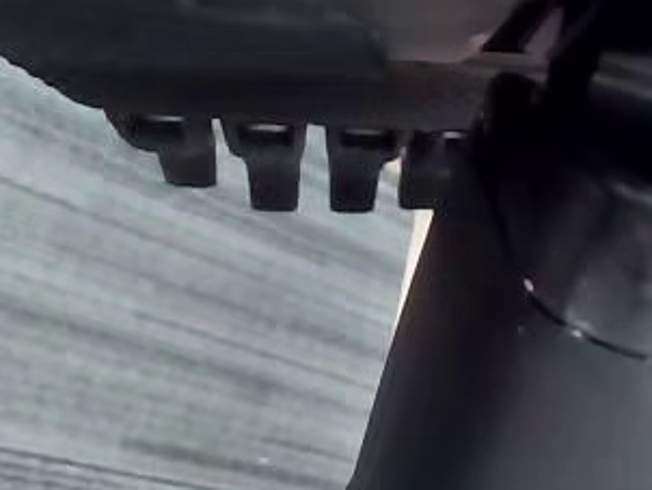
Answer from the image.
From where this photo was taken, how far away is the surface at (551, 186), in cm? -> 4.0 cm.
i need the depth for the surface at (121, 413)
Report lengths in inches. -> 19.3 in.
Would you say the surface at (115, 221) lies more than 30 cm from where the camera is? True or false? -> True.
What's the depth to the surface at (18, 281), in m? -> 0.480 m.
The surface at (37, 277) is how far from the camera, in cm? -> 48.7 cm.
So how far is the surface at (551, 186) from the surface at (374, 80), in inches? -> 1.6 in.
